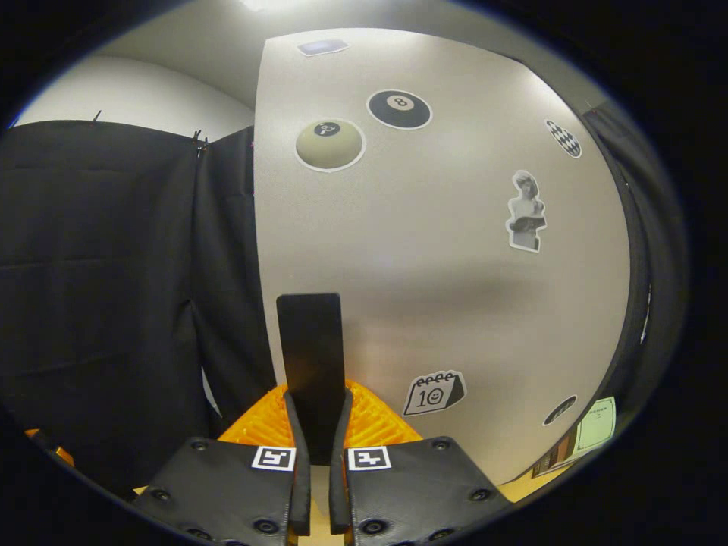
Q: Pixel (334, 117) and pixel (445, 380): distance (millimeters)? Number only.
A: 215
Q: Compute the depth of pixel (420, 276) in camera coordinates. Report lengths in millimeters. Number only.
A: 139
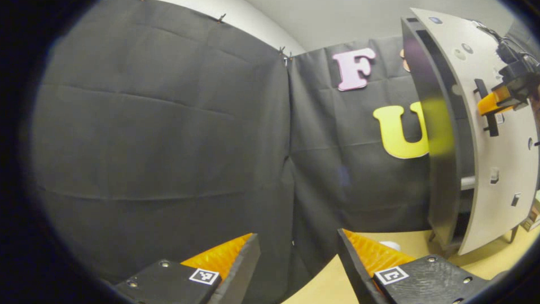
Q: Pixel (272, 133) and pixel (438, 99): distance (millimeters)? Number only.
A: 822
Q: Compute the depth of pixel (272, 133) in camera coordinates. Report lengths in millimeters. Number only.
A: 1005
